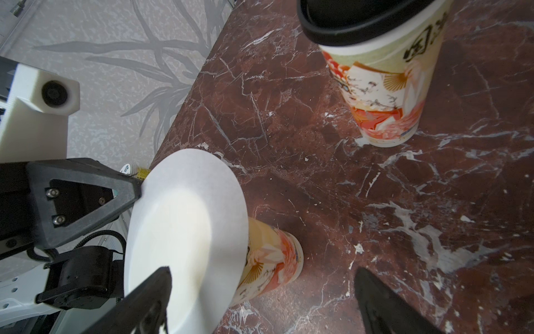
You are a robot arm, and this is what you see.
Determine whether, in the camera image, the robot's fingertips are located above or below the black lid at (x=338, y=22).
below
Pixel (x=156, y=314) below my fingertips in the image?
yes
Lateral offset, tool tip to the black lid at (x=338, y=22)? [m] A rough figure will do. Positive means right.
0.04
